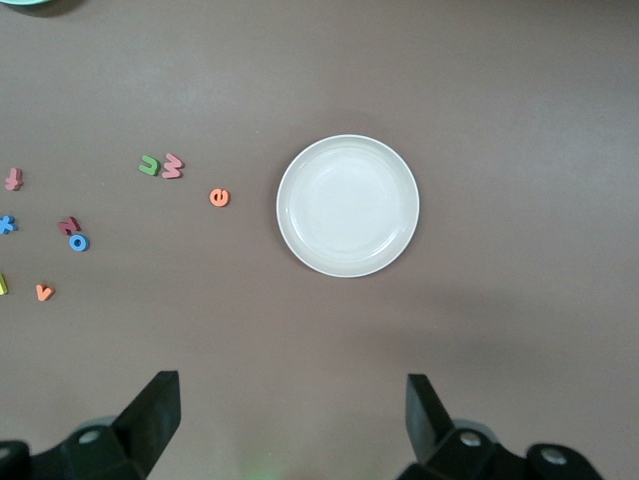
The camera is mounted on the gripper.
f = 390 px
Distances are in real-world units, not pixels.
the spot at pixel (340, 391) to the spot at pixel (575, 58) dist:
58.5 centimetres
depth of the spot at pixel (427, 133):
54.0 centimetres
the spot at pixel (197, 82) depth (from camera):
53.5 centimetres
